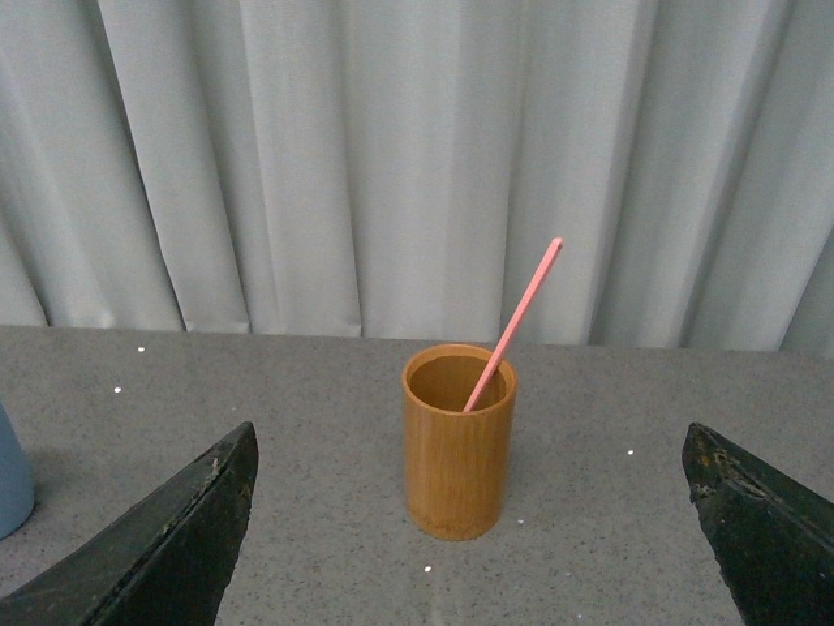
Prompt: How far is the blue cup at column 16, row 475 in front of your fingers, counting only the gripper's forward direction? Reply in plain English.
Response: Along the gripper's pointing direction, the blue cup at column 16, row 475 lies ahead of the fingertips by 20.6 centimetres.

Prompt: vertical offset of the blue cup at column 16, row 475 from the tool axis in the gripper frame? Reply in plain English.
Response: The TCP, moving up or down in the tool frame to center on the blue cup at column 16, row 475, needs to go 23.3 centimetres down.

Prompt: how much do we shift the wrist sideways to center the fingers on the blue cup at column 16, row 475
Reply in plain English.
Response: The off-center distance of the blue cup at column 16, row 475 from the gripper centerline is 31.9 centimetres left.

